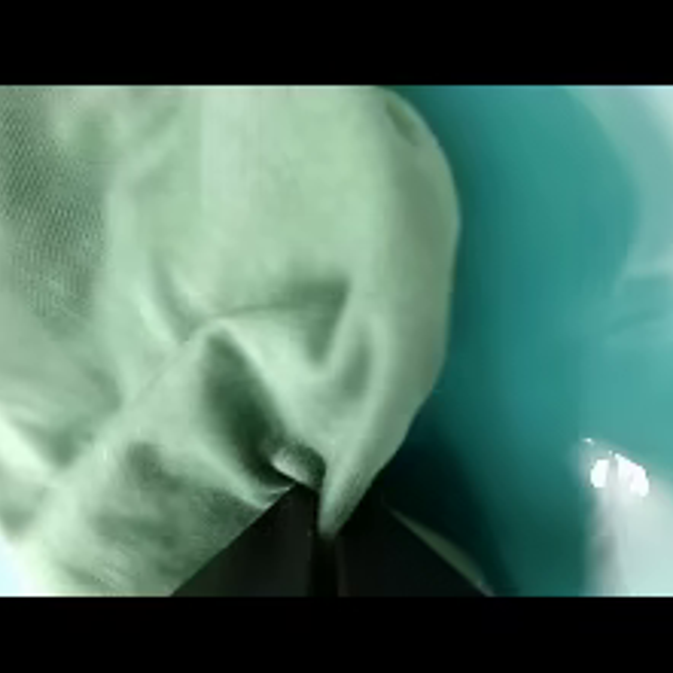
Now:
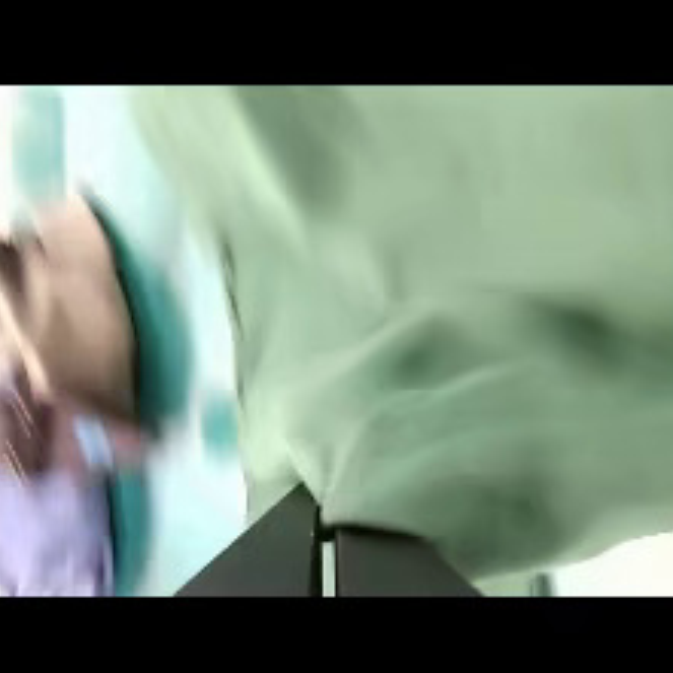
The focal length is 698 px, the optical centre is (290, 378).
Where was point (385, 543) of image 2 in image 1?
on the gripper
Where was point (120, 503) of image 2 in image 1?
out of view
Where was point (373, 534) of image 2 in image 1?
on the gripper
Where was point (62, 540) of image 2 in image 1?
out of view
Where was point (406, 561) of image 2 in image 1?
on the gripper
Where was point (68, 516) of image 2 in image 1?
out of view
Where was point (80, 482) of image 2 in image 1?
out of view
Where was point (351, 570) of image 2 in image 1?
on the gripper
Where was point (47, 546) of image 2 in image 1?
out of view
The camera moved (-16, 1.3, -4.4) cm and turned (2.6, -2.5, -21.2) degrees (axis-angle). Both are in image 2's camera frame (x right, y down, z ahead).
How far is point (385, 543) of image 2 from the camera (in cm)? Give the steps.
Same point in image 1: it moves with the camera, so can't triangulate
Depth ≈ 12.4 cm
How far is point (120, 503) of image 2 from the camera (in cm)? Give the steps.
Same point in image 1: out of view, so can't triangulate
Depth ≈ 60.5 cm
